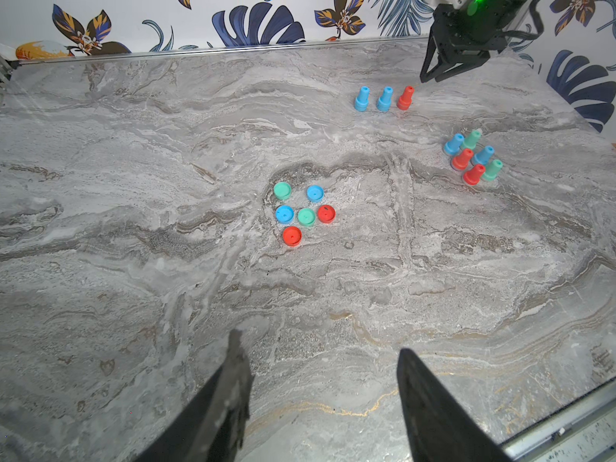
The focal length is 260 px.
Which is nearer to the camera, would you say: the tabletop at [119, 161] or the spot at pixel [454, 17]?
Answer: The spot at pixel [454, 17]
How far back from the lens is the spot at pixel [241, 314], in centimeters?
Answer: About 31.9 centimeters
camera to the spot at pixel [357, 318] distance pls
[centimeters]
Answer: About 32.5 centimeters
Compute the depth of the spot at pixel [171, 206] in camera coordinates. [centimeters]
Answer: About 37.6 centimeters
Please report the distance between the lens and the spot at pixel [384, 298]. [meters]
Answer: About 0.338 meters
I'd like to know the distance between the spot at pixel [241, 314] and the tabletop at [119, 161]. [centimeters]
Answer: About 29.3 centimeters
